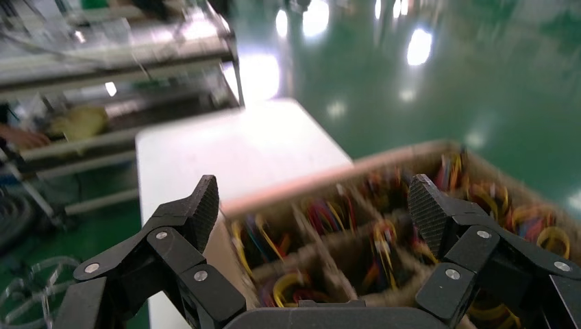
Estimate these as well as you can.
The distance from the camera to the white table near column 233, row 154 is 92 cm.
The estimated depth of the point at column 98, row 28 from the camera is 150 cm.
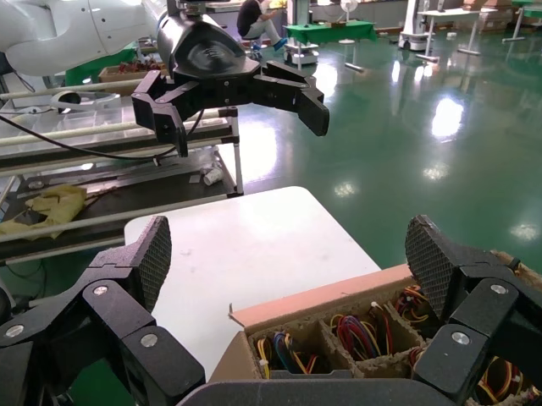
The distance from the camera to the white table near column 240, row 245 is 99 cm.
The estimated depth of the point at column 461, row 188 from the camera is 247 cm.
